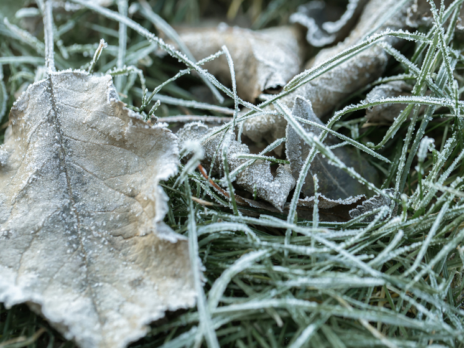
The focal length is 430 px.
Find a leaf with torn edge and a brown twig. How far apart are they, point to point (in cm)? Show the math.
Leaf with torn edge: at (249, 55), depth ≈ 18.1 cm
Brown twig: at (220, 188), depth ≈ 13.0 cm
Gap across the image ≈ 5.5 cm
Depth gap = 18.1 - 13.0 = 5.1 cm
Total distance = √(gap across the image² + depth gap²) = √(5.5² + 5.1²) = 7.5 cm
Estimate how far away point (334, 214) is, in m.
0.138
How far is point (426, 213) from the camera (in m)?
0.123
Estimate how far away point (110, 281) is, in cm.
11.3
